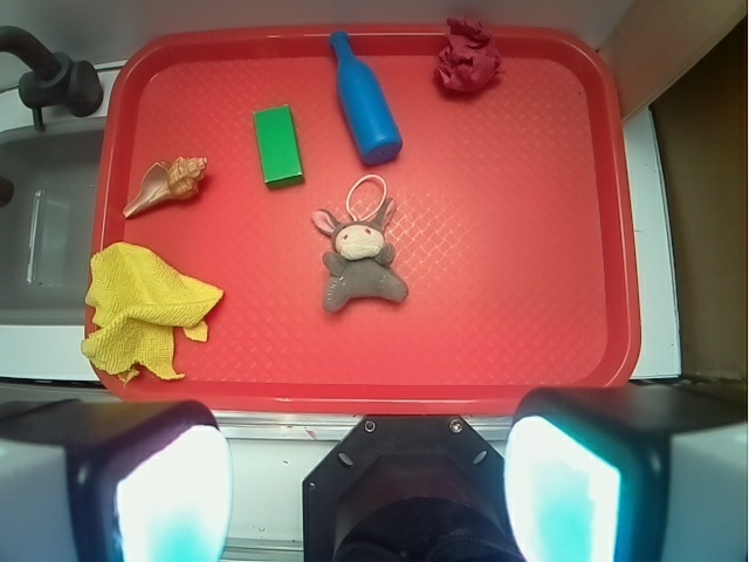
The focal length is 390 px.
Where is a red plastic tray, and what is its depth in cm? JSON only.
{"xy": [527, 293], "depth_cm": 29.9}
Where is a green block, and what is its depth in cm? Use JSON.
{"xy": [277, 145], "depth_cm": 29.8}
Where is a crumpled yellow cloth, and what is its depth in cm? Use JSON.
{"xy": [143, 307], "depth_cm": 27.6}
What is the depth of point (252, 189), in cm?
31.0
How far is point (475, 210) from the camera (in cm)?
30.5
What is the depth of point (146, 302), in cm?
28.3
